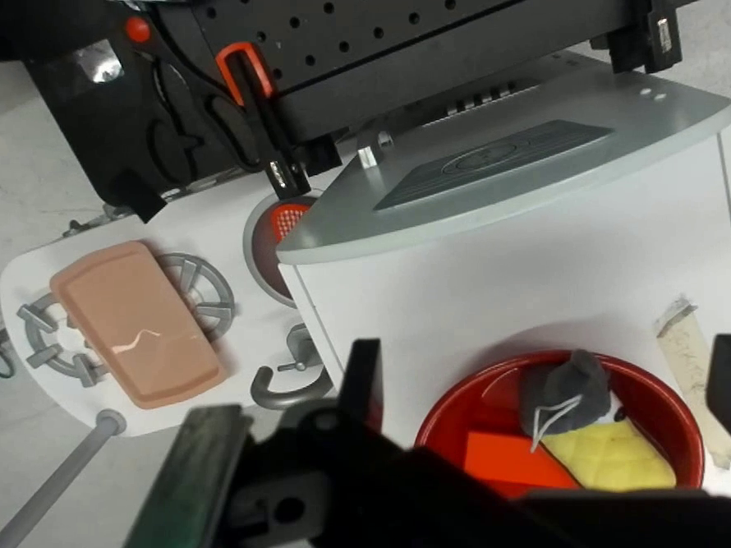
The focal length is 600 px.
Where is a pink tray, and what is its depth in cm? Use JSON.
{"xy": [138, 320], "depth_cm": 78.6}
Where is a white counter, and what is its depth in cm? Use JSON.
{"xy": [211, 226], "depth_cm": 75.8}
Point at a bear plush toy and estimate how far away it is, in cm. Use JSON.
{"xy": [572, 389], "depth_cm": 28.6}
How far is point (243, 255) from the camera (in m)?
0.773
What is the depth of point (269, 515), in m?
0.109
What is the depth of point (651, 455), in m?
0.326
